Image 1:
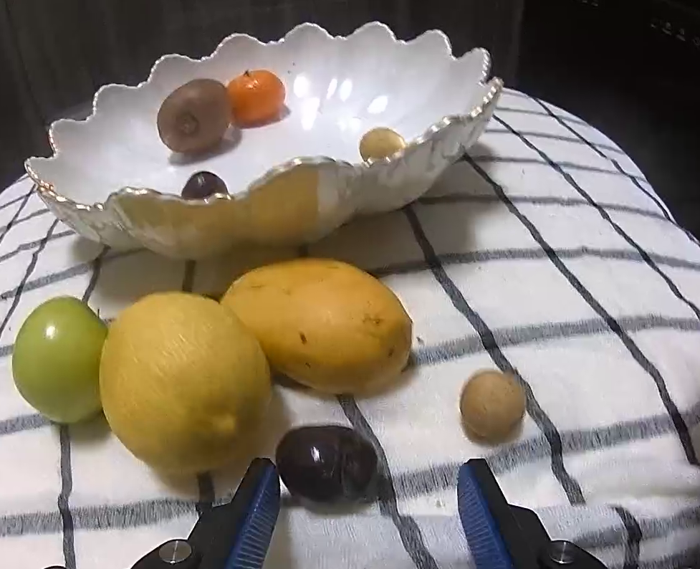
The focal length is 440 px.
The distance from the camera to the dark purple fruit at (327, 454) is 111 mm.
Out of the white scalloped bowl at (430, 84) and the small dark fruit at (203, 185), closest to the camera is the small dark fruit.
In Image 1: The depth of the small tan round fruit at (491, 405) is 129 mm.
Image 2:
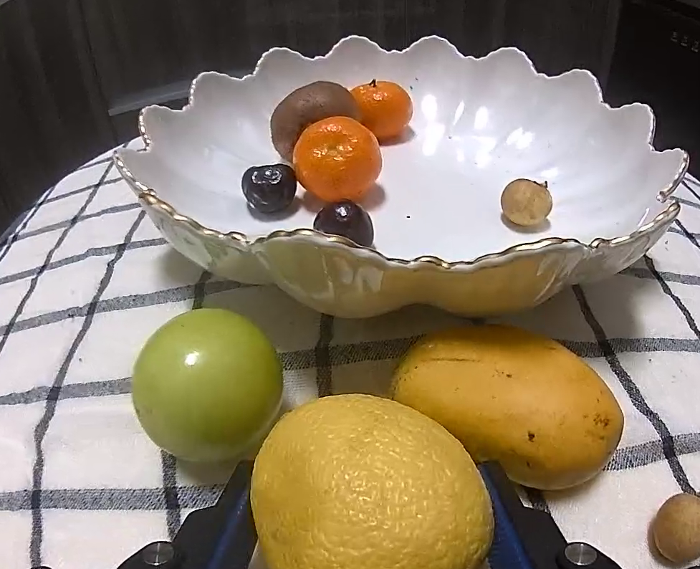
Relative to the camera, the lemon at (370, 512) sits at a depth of 73 mm.
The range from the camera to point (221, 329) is 121 mm.
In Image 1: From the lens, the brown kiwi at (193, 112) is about 269 mm away.
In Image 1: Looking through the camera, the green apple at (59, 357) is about 129 mm away.
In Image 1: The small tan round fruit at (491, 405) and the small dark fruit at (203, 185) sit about 179 mm from each other.
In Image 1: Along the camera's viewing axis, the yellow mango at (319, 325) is 139 mm out.
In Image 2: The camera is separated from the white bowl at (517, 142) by 281 mm.
